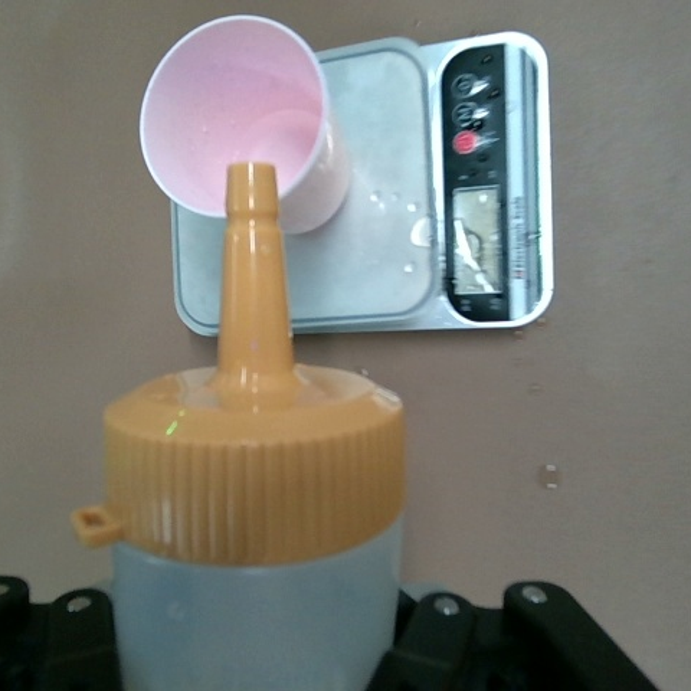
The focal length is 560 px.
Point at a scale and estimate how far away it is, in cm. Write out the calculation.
Position in the image: (438, 238)
Edge pixels: (414, 41), (420, 329)
Size in pixels = sqrt((420 - 414)^2 + (329 - 41)^2) = 288 px
Real size: about 14.3 cm
Distance = focal length * real size / size in pixels = 560 * 14.3 / 288 = 27.8 cm
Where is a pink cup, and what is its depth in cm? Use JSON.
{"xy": [236, 94], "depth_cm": 24.2}
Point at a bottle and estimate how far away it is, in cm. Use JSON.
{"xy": [249, 517], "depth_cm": 8.0}
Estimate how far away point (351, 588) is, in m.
0.089
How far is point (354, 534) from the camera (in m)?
0.088
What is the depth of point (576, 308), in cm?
28.8
